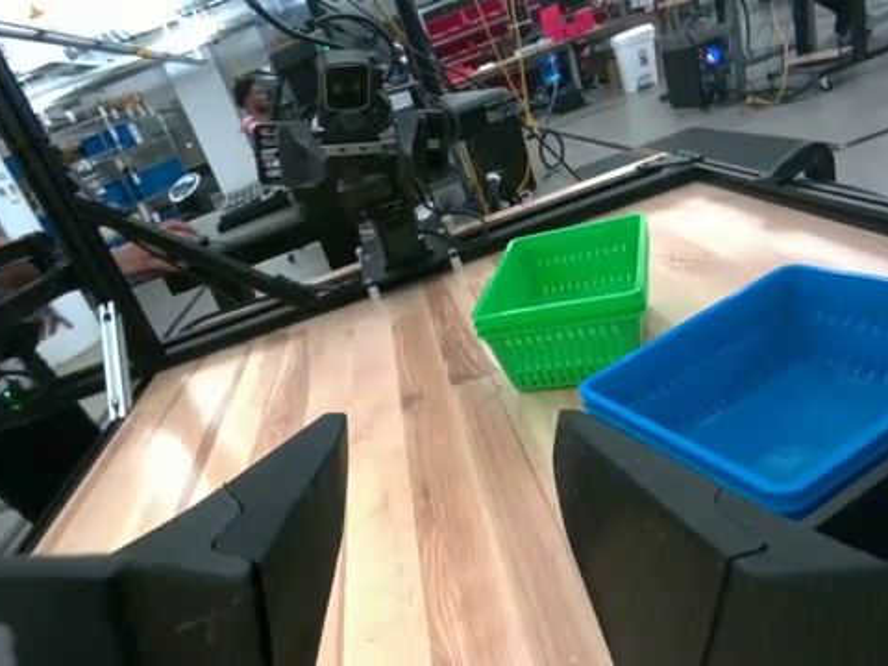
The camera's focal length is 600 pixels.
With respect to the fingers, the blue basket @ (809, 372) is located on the right.
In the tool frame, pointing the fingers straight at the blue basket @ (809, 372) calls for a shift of 225 mm to the right and 82 mm down.
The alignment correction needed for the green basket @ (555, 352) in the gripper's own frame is 102 mm to the right and 101 mm down.
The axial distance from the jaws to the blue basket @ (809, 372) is 212 mm.
